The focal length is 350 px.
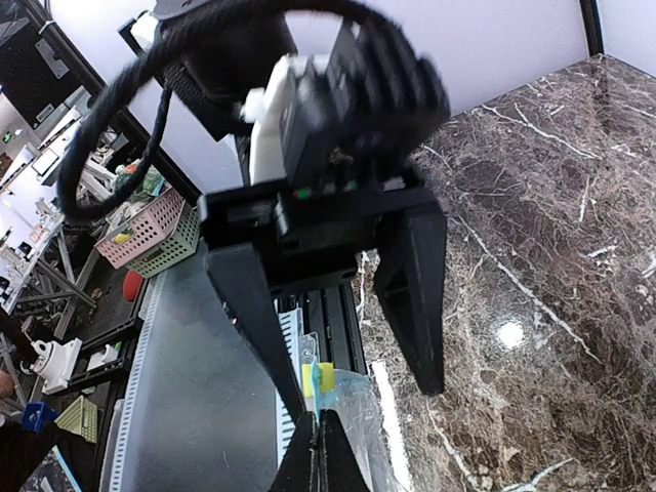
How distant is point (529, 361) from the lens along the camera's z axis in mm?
299

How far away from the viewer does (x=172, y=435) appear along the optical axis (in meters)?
0.47

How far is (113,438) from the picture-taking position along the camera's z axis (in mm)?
525

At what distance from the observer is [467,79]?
2.060ft

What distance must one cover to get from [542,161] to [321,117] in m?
0.51

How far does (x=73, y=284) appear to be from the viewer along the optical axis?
2817 mm

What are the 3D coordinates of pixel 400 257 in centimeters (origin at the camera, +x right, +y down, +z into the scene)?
(3.6, 0.5, 15.0)

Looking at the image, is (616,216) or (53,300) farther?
(53,300)

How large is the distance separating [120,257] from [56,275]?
2.79 meters

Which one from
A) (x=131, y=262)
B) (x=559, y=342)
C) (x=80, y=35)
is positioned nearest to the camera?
(x=559, y=342)

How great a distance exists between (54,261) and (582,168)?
13.199 feet

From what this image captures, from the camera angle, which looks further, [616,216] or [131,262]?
[131,262]

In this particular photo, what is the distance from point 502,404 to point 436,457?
8.3 centimetres

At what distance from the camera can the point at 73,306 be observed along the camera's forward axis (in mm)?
2861

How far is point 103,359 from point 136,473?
0.32m

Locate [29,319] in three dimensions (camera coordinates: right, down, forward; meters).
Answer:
(-2.420, 0.606, 2.206)

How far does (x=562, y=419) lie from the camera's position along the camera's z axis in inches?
9.61

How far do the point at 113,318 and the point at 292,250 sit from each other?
2975 mm

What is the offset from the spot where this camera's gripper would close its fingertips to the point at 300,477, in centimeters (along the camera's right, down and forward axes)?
(-0.4, -0.4, -3.2)

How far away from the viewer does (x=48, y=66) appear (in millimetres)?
590

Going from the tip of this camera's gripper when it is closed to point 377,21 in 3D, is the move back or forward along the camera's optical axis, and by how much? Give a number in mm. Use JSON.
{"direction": "back", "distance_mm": 22}

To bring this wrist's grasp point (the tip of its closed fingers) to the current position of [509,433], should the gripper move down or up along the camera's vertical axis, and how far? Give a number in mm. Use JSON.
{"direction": "down", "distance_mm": 124}

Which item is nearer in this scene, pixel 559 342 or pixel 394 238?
pixel 394 238

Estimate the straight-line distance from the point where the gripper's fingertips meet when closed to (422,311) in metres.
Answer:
0.07

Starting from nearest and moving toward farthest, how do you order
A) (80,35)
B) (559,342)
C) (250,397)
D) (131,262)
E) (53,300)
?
(559,342)
(250,397)
(80,35)
(131,262)
(53,300)

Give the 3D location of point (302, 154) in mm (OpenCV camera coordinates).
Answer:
(-4, -25, 91)

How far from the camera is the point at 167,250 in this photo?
0.78m
